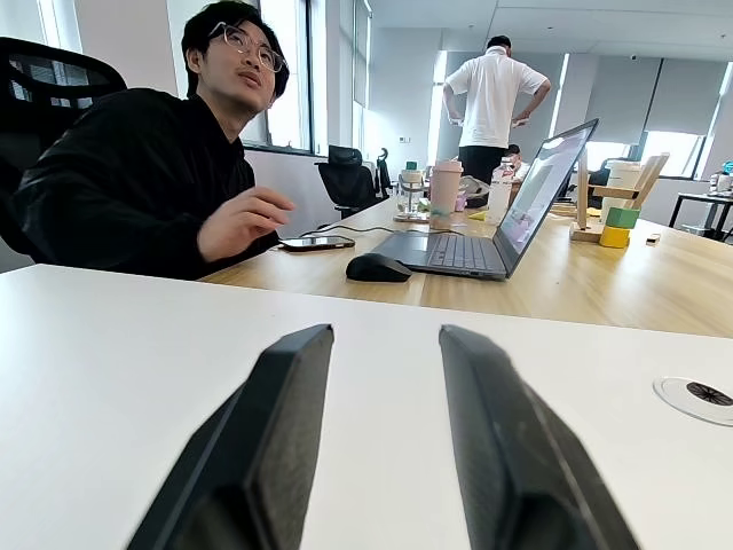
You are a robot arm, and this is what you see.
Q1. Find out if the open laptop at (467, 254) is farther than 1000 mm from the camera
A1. no

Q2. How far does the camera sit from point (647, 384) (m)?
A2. It's about 0.264 m away.

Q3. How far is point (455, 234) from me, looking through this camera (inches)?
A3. Estimated at 29.8 in.

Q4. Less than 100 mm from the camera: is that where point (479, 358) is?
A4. yes

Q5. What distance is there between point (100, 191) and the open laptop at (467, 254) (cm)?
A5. Roughly 57.1 cm.

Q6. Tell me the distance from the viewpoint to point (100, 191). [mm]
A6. 503 mm, roughly.

